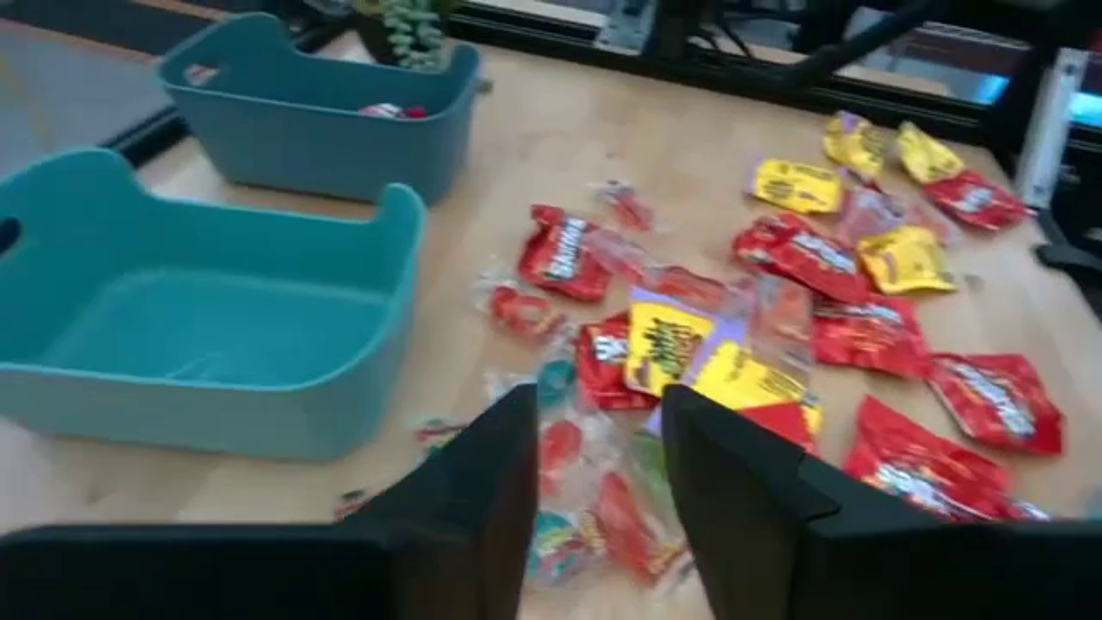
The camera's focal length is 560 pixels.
After a quarter turn clockwise of the image, which of the red packet at (x=989, y=388) or the yellow packet at (x=901, y=255) lies closer to the left edge?
Answer:
the red packet
Tearing strips off a print of this image starting at its top, which of the red packet at (x=989, y=388) or the yellow packet at (x=901, y=255) is torn away first?
Answer:
the yellow packet
Which way should the camera turn, left or right, for the teal bin at (x=204, y=319) to leave the frame before whatever is at the centre of the current view does?
Answer:
right
